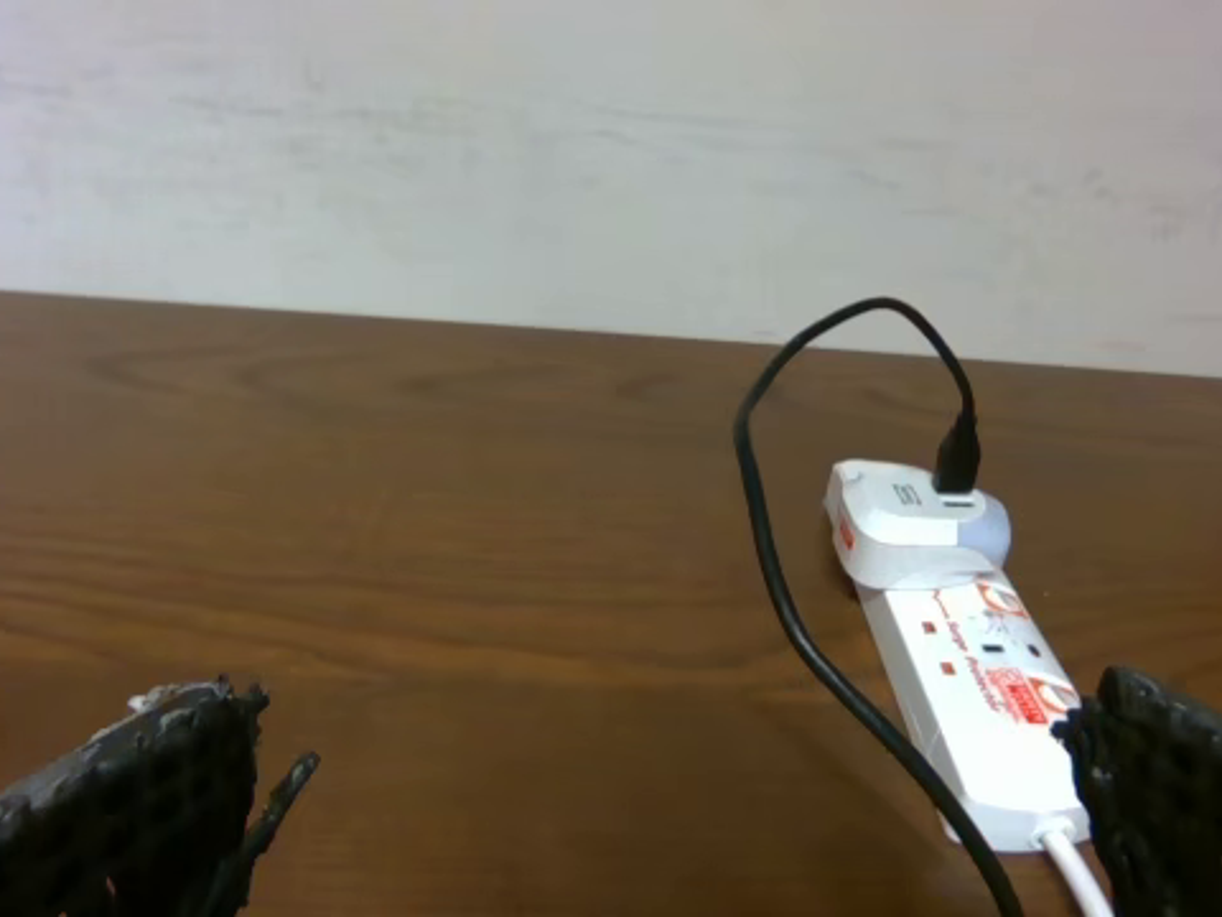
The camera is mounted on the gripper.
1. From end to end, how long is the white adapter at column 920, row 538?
around 0.155 metres
